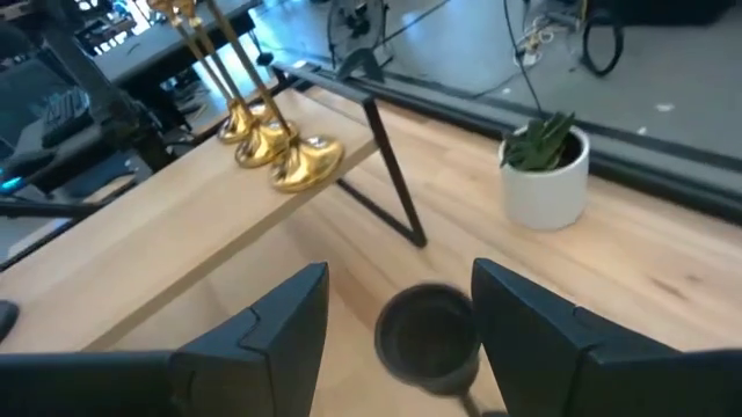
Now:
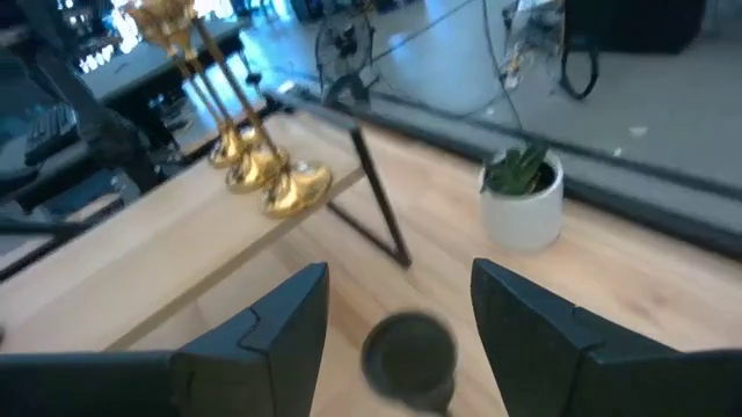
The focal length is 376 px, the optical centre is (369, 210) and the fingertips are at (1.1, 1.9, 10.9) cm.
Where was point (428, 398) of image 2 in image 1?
[445, 382]
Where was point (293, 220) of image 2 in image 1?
[304, 195]
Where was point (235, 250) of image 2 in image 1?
[246, 226]
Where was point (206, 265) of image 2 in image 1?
[216, 240]
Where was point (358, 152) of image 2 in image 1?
[371, 125]
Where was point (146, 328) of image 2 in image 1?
[156, 305]
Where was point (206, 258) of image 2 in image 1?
[216, 233]
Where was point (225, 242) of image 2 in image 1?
[234, 217]
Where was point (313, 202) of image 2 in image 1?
[324, 176]
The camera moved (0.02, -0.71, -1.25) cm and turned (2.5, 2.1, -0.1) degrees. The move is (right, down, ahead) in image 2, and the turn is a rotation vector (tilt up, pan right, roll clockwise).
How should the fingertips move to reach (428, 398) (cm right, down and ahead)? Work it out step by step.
Match in image 1: (445, 382)
Lens distortion: small
Corrected for the turn = (445, 382) rotated by (-2.5, -2.1, 0.1) degrees = (432, 401)
Shift in x = 432 - 428 = 4 px, too small to triangulate
Depth ≈ 13.5 cm
Right of the camera = (x - centre x) * depth / focal length = (428 - 369) * 13.5 / 376 = 2.1 cm
Down from the camera = (y - centre y) * depth / focal length = (398 - 210) * 13.5 / 376 = 6.8 cm
Offset = (right, down, depth) - fingertips = (2.1, 6.8, 13.5) - (1.1, 1.9, 10.9) = (1.0, 4.9, 2.6) cm
Would the fingertips close on that exact spot? no
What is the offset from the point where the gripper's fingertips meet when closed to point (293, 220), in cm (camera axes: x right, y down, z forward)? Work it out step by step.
Match in image 1: (304, 195)
Lens distortion: small
Corrected for the turn = (304, 195) rotated by (-2.5, -2.1, 0.1) degrees = (290, 211)
Shift in y = 211 - 220 = -9 px, too small to triangulate
Depth ≈ 30.6 cm
Right of the camera = (x - centre x) * depth / focal length = (293 - 369) * 30.6 / 376 = -6.2 cm
Down from the camera = (y - centre y) * depth / focal length = (220 - 210) * 30.6 / 376 = 0.8 cm
Offset = (right, down, depth) - fingertips = (-6.2, 0.8, 30.6) - (1.1, 1.9, 10.9) = (-7.3, -1.1, 19.7) cm
Would the fingertips close on that exact spot? no
